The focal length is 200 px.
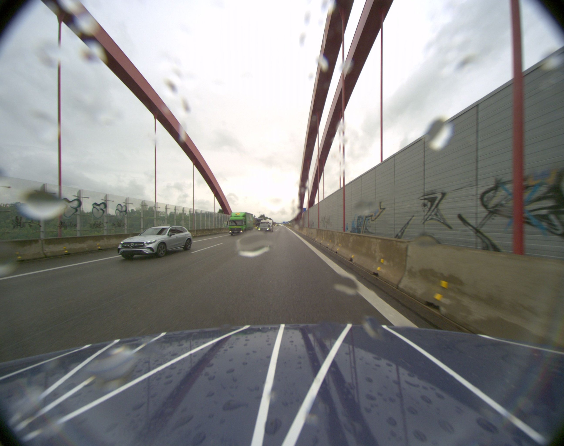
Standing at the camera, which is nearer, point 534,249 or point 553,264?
point 553,264

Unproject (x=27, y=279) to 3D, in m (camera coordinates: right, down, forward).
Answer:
(-8.80, 1.88, 6.81)

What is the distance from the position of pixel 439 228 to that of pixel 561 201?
9.75 ft

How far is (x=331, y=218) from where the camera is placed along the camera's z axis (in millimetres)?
22185

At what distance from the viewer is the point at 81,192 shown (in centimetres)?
1345

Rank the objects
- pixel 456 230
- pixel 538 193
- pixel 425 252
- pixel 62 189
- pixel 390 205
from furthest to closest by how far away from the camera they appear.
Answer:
pixel 62 189 → pixel 390 205 → pixel 425 252 → pixel 456 230 → pixel 538 193

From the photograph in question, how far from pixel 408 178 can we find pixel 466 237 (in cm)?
349

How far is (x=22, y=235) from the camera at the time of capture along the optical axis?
49963 mm

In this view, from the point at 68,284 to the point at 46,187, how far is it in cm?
972

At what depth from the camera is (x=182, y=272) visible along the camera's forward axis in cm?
732

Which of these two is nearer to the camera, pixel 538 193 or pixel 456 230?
pixel 538 193

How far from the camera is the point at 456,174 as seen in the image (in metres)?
5.87

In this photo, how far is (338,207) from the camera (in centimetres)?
1896

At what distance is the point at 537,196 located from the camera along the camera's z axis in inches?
158

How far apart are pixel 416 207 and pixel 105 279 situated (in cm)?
1140

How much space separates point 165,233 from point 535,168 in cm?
1558

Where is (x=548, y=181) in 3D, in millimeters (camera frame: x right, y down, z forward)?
(5109, -833, 3820)

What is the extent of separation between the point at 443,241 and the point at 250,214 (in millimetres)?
32058

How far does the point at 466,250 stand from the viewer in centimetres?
561

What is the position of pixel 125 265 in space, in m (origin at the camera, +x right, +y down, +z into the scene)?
(-6.99, 1.80, 8.80)

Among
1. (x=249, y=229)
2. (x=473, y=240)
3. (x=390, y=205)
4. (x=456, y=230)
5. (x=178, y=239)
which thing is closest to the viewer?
(x=473, y=240)

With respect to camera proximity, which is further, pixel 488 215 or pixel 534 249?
pixel 488 215

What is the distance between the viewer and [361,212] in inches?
523
